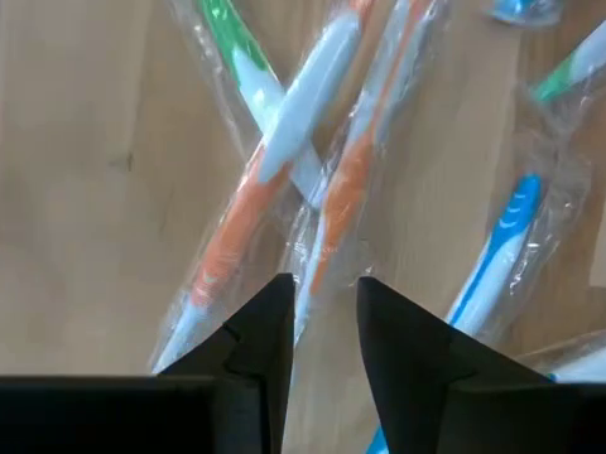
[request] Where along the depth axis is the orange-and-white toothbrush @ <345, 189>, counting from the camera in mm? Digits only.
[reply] 149
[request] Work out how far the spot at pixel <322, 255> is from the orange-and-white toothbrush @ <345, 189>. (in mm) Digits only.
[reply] 25
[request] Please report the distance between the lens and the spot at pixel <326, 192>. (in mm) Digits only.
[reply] 147
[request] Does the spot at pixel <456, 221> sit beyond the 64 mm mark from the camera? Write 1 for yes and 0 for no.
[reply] 1
